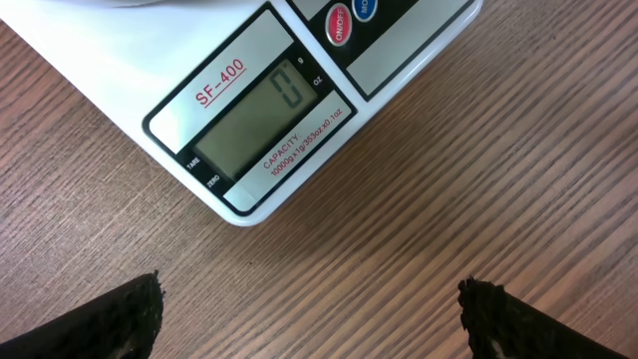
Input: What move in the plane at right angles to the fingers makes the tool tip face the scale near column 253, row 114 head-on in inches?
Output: Move 1.0 inches to the left and 1.5 inches up.
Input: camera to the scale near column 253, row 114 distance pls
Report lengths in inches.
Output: Around 5.1 inches.
